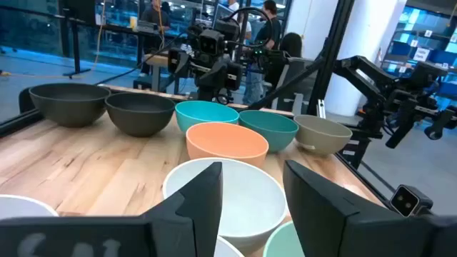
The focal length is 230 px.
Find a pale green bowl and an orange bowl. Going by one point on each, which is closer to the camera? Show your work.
Pale green bowl: pixel (283, 245), depth ≈ 21.6 cm
Orange bowl: pixel (218, 139), depth ≈ 48.0 cm
Depths: 21.6 < 48.0
Closer: pale green bowl
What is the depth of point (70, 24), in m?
3.628
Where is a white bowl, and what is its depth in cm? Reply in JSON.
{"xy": [254, 204], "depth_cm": 32.8}
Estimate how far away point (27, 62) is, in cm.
381.4
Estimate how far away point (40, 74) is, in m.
3.369
